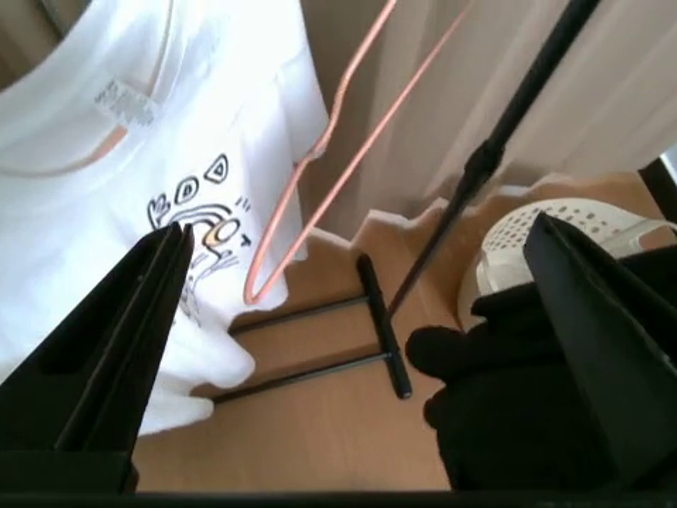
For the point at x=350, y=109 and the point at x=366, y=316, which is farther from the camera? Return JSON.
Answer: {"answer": "point at x=366, y=316"}
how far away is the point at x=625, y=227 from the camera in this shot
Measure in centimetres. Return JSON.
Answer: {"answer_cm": 110.5}
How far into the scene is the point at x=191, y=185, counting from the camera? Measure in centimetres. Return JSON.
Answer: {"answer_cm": 45.4}
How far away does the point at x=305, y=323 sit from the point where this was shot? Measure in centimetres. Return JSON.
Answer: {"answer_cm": 127.2}
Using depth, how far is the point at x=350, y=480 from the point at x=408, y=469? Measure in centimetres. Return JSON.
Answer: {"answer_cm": 14.5}
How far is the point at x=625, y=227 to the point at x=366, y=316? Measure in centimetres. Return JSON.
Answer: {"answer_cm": 67.0}
